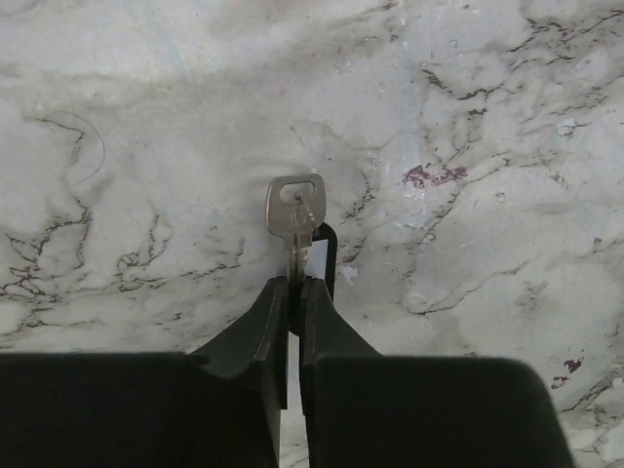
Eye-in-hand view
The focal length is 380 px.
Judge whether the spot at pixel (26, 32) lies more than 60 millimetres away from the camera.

yes

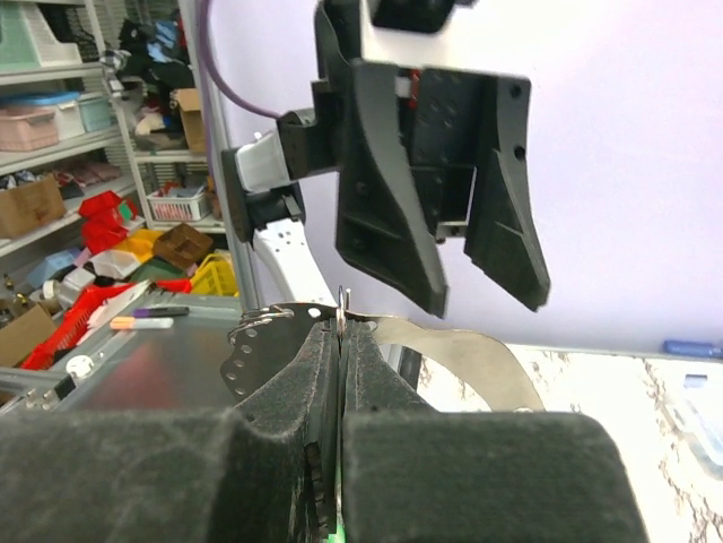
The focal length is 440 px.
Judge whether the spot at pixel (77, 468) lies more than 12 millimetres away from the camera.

yes

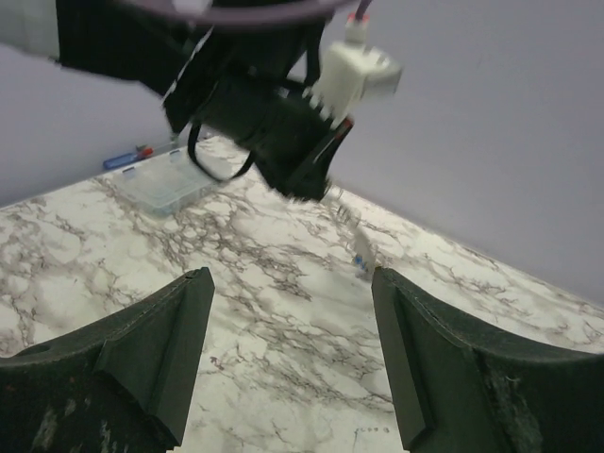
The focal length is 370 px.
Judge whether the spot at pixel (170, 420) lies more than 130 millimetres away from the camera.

no

